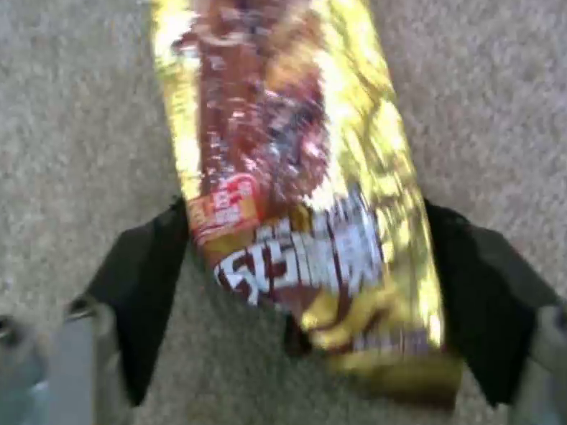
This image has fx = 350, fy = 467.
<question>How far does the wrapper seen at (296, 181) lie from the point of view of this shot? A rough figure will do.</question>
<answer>Looks like 101 mm.</answer>
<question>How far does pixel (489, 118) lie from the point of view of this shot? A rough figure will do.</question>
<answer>Looks like 122 mm.</answer>
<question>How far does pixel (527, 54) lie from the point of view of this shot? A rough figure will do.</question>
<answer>Looks like 124 mm.</answer>
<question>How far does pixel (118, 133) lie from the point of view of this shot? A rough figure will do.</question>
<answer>Looks like 121 mm.</answer>
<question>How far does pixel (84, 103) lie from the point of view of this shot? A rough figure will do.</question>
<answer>Looks like 122 mm.</answer>
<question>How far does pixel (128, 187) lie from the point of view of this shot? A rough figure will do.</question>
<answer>Looks like 120 mm.</answer>
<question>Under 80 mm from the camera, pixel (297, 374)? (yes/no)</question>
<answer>no</answer>
